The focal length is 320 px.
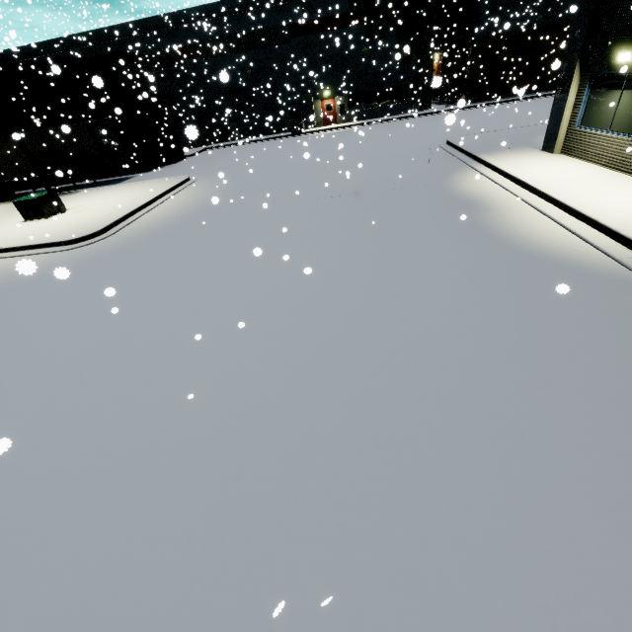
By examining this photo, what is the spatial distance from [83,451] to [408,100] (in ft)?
126

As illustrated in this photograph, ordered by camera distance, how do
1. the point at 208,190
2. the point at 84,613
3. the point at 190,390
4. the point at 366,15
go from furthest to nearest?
the point at 366,15 > the point at 208,190 > the point at 190,390 > the point at 84,613

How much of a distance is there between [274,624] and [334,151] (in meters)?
23.2

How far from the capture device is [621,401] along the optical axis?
3754mm

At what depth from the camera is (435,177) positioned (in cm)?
1271

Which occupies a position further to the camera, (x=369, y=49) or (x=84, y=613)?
(x=369, y=49)

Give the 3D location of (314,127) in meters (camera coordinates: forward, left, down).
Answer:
(33.59, 0.16, -20.00)

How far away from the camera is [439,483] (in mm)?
3291

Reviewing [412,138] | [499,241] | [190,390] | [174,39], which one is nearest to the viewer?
[190,390]

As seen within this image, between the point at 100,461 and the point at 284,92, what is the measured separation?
37.3m

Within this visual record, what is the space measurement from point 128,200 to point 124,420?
15.5 meters

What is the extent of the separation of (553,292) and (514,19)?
121 ft

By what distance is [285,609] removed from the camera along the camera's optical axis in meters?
2.66

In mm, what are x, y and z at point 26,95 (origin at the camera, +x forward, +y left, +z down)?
(24406, 22385, -17046)

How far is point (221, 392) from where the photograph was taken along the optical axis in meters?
4.78

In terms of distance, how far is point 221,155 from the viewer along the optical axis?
28.2 meters

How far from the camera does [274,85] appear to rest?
32.1 m

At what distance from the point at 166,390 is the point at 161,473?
146cm

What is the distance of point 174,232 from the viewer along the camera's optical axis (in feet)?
38.4

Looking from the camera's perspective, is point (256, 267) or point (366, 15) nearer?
point (256, 267)

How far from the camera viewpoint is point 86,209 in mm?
16062

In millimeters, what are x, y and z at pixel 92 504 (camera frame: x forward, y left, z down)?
(3658, 2589, 2178)

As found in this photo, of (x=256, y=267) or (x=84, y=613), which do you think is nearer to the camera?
(x=84, y=613)
